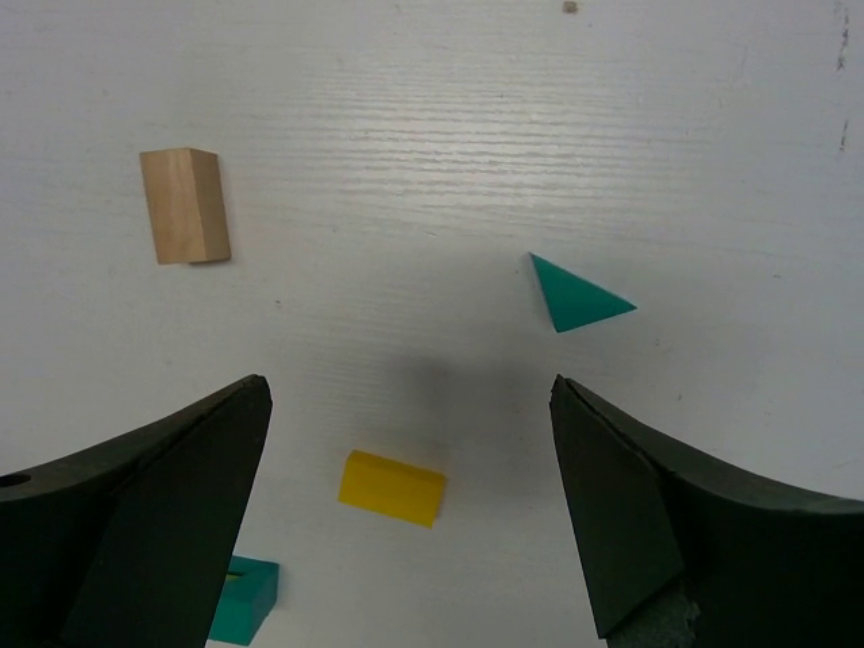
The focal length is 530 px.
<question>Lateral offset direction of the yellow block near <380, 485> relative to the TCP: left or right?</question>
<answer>left</answer>
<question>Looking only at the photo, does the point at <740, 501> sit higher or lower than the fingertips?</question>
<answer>lower</answer>
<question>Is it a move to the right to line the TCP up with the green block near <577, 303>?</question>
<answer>yep</answer>
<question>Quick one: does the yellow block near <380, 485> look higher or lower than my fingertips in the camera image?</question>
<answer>lower</answer>
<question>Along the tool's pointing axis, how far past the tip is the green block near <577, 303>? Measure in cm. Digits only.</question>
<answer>6.9</answer>
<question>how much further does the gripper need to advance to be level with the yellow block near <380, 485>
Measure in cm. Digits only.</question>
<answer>2.6</answer>
